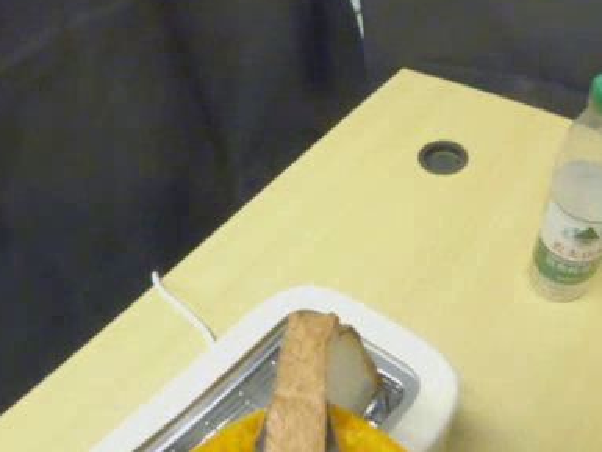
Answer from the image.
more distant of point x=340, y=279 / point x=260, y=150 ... point x=260, y=150
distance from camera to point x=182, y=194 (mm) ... 723
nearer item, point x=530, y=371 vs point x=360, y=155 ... point x=530, y=371
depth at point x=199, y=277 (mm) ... 505
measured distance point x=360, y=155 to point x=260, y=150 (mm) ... 243
